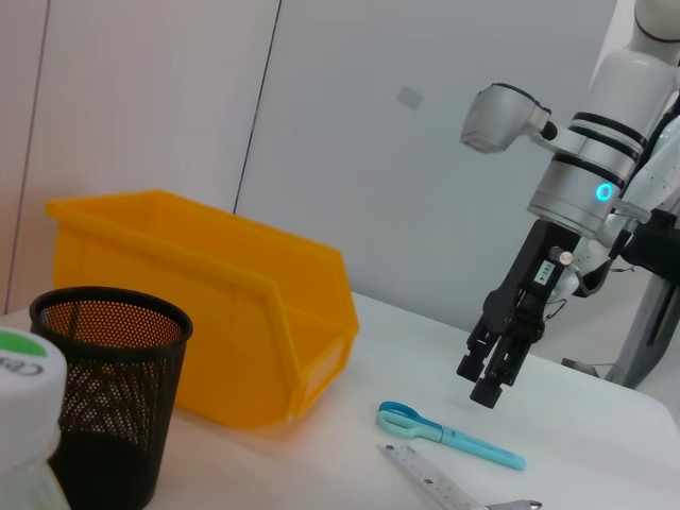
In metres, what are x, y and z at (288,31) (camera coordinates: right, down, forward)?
(-0.058, -0.296, 0.850)

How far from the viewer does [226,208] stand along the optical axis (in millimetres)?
905

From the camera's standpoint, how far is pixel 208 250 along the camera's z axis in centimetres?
57.5

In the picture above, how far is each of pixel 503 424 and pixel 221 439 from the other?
0.907 feet

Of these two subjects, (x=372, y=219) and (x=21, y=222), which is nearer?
(x=21, y=222)

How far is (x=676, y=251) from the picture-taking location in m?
2.003

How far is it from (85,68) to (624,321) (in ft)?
9.446

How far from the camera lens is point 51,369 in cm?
13.4

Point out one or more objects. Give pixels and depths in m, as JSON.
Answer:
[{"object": "scissors", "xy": [446, 432], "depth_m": 0.536}]

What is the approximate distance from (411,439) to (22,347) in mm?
432

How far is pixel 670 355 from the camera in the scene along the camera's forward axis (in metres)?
2.051

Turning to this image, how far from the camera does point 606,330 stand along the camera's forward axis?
2.982m

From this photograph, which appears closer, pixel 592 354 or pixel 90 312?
pixel 90 312

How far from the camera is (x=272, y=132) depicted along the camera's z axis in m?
0.887

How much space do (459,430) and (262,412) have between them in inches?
7.89

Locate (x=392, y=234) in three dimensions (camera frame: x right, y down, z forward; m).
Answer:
(0.080, -0.032, 0.873)

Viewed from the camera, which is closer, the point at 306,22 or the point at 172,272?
the point at 172,272

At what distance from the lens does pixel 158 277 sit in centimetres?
44.9
